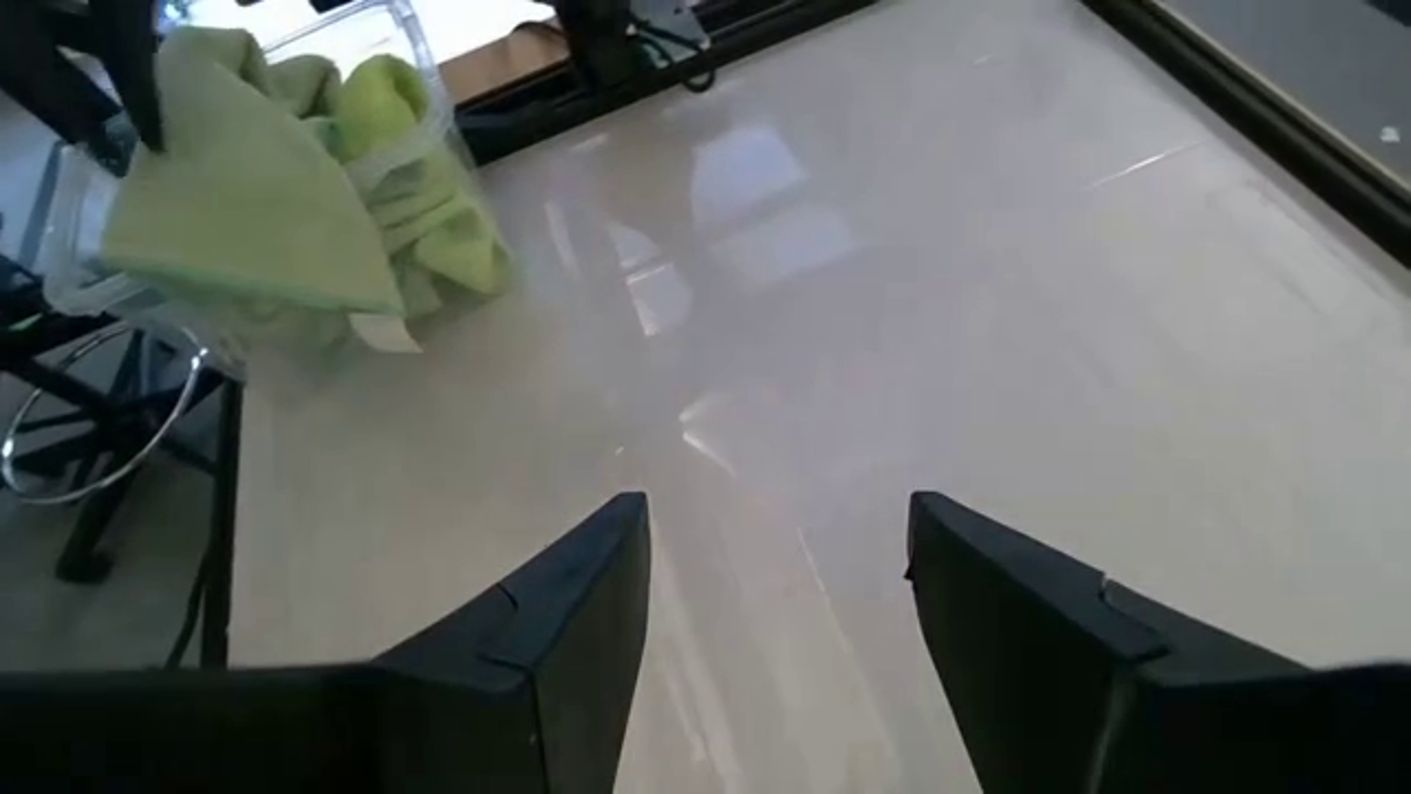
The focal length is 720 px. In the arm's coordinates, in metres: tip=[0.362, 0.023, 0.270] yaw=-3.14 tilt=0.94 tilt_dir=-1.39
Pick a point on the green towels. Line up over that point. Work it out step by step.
Green towels: at (289, 177)
Where the gripper would land: (879, 743)
Offset right in the image ≈ -0.296 m
Offset up in the image ≈ 0.284 m
Image right, in the arm's axes = (cos(yaw), sin(yaw)) = (cos(-3.14), sin(-3.14)) = (-1.000, -0.002)
Image up, in the arm's axes = (-sin(yaw), cos(yaw)) = (0.002, -1.000)
Move = offset right · image right + offset up · image up = -0.296 · (-1.000, -0.002) + 0.284 · (0.002, -1.000) = (0.297, -0.283) m
New position = tip + move = (0.362, 0.023) + (0.297, -0.283) = (0.659, -0.260) m
Length of the move = √(0.297² + (-0.283)²) = 0.410 m
Lined up to begin with (within 0.02 m)? 0.410 ≥ 0.02, so no
